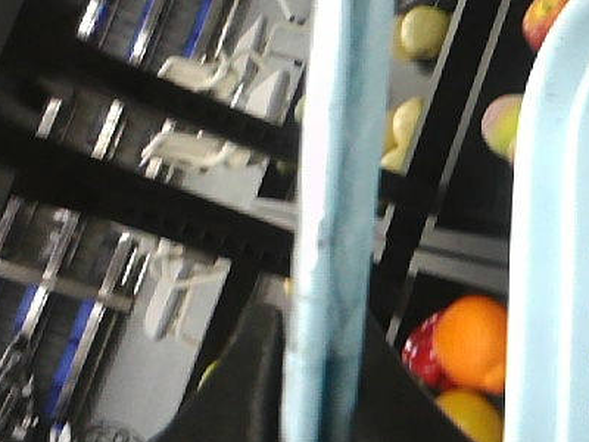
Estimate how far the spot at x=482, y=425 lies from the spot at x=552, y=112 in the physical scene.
539 millimetres

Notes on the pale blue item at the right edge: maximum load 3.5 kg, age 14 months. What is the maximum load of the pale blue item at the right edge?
Its maximum load is 3.5 kg.

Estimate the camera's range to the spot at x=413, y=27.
1129 millimetres or so.

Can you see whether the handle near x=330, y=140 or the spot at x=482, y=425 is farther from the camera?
That would be the spot at x=482, y=425.

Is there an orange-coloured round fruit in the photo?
Yes, there is.

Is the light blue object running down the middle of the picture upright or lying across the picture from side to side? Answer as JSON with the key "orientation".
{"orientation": "upright"}

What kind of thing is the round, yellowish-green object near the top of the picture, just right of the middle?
A fruit, maybe real or toy

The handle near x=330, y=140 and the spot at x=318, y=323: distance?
I'd say 23 millimetres.

